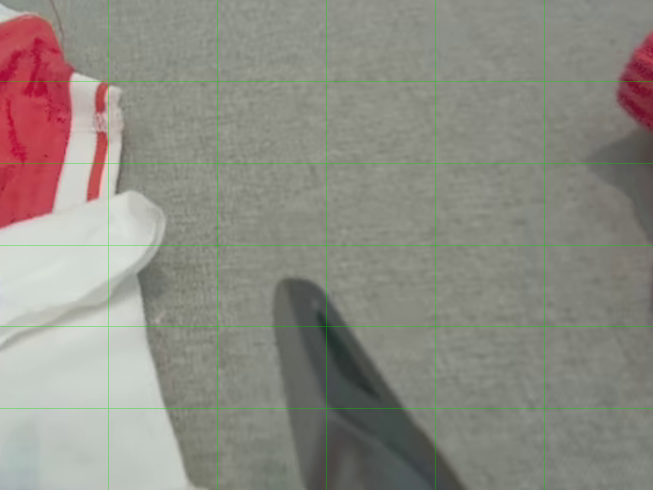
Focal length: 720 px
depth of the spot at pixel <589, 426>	15 centimetres
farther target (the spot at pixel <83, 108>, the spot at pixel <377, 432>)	the spot at pixel <83, 108>
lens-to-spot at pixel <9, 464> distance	12 centimetres
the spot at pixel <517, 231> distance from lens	18 centimetres
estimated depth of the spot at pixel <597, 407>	15 centimetres
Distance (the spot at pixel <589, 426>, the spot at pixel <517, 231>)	5 centimetres
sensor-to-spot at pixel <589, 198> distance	19 centimetres
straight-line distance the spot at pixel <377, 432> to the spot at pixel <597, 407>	8 centimetres
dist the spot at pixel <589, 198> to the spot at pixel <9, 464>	15 centimetres
